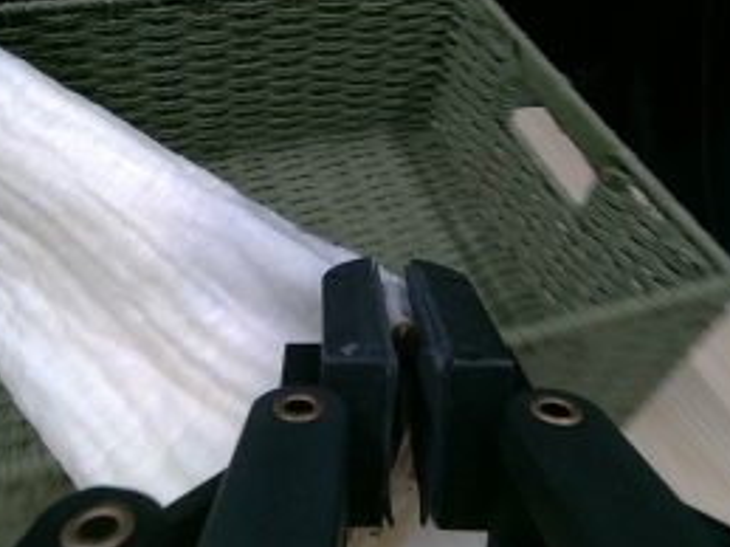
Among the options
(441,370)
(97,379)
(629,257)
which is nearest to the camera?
(441,370)

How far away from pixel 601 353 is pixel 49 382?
20.0cm

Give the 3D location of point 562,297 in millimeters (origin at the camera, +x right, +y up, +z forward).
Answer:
(110, -13, 352)

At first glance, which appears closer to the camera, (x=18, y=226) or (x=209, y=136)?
(x=18, y=226)

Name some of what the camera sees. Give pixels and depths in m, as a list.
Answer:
- cloth (40,277): 0.129 m
- basket (297,40): 0.379 m

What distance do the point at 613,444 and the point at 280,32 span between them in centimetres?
35.7

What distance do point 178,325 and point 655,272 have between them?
237mm

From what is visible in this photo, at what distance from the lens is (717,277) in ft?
0.805

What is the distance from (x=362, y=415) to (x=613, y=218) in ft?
0.859

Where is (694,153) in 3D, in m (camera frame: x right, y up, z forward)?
(0.660, 0.241, 1.262)

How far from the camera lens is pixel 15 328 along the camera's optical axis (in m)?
0.127

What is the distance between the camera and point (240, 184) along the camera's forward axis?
40.8 centimetres

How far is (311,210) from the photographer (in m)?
0.401

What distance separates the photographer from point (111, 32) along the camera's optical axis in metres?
0.332

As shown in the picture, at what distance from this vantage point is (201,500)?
2.49 inches

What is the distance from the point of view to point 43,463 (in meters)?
0.161

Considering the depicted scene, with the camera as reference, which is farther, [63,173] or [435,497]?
[63,173]

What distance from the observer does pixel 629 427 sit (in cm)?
33.5
